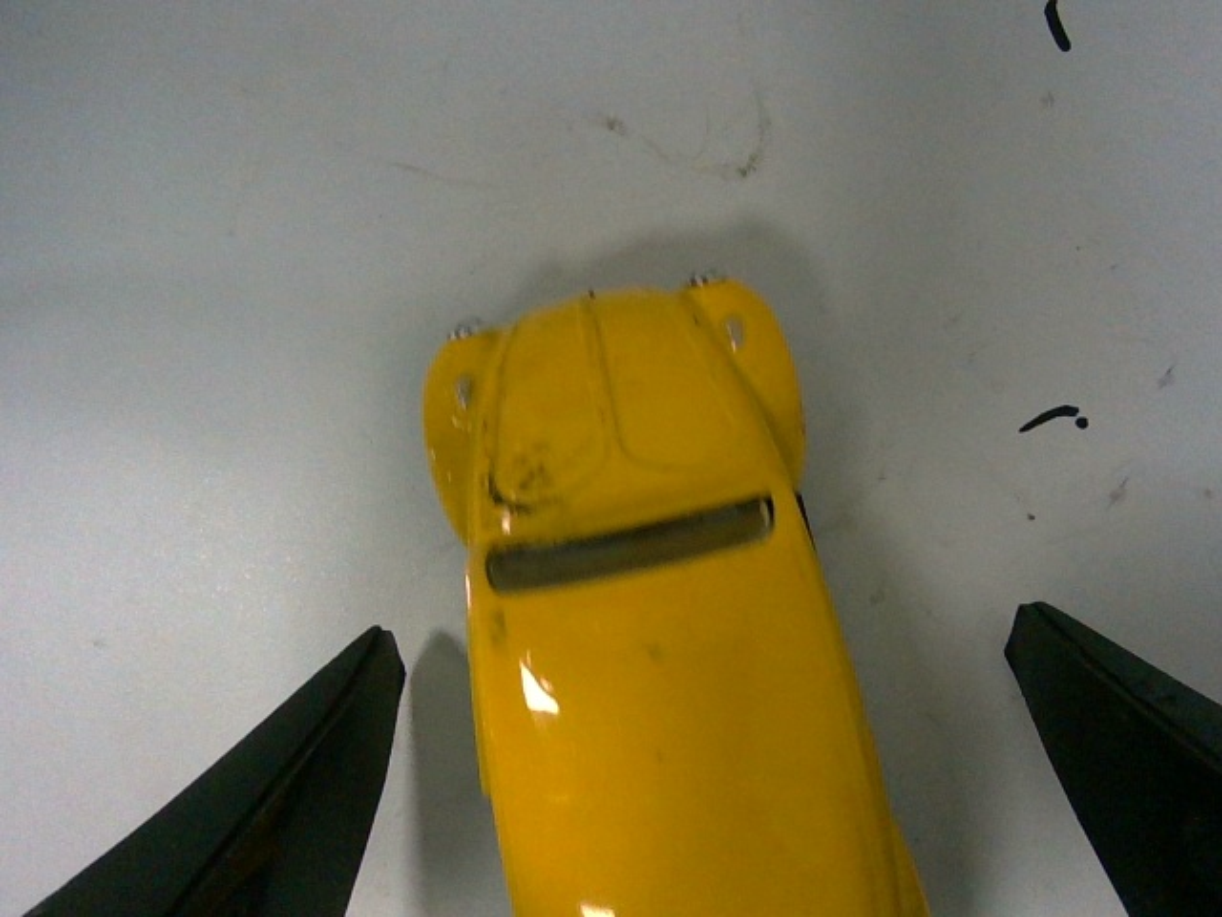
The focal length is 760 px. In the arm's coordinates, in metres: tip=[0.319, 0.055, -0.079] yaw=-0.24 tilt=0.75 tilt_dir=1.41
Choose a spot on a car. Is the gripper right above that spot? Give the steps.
Car: at (650, 633)
Going straight down, the gripper lands at: (671, 638)
Error right in the picture ≈ -0.002 m
Error up in the picture ≈ 0.000 m
Picture right, in the arm's axes = (cos(yaw), sin(yaw)) = (cos(-0.24), sin(-0.24)) = (0.971, -0.238)
Picture up, in the arm's axes = (-sin(yaw), cos(yaw)) = (0.238, 0.971)
Move = error right × picture right + error up × picture up = -0.002 × (0.971, -0.238) + 0.000 × (0.238, 0.971) = (-0.002, 0.000) m
Goal = tip + move = (0.319, 0.055) + (-0.002, 0.000) = (0.317, 0.055) m
Length of the move = √((-0.002)² + 0.000²) = 0.002 m
Lined up (within 0.02 m)? 0.002 < 0.02, so yes
